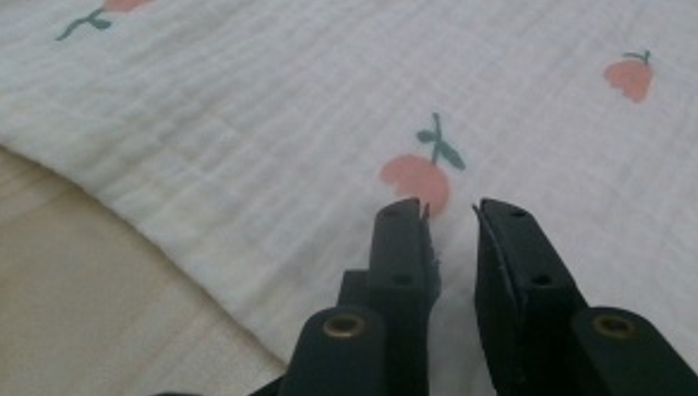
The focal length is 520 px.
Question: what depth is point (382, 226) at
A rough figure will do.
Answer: Point (382, 226) lies at roughly 9 cm from the camera.

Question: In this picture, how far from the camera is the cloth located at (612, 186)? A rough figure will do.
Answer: In camera coordinates, the cloth located at (612, 186) has a depth of 13 cm.

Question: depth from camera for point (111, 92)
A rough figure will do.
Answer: The depth of point (111, 92) is 14 cm.

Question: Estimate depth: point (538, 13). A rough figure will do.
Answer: The depth of point (538, 13) is 17 cm.

